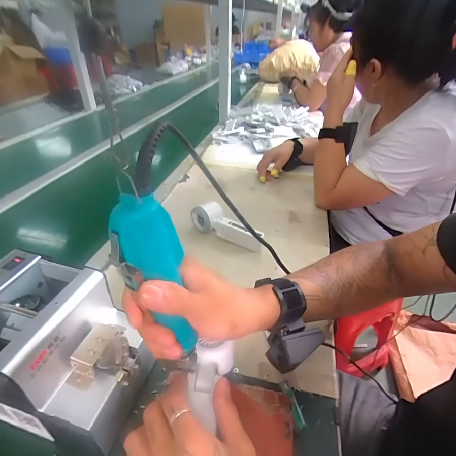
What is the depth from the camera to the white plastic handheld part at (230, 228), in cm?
59.4
